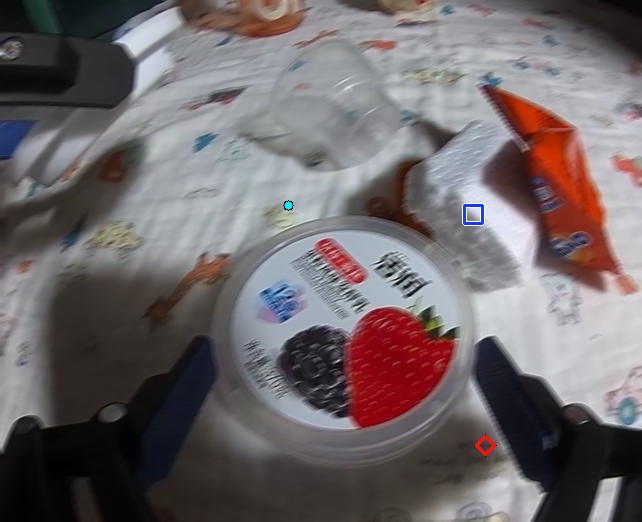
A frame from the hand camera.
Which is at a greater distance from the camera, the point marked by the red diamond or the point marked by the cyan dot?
The point marked by the cyan dot.

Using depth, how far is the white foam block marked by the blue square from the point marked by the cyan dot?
Approx. 10 centimeters.

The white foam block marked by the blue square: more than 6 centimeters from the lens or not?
Yep.

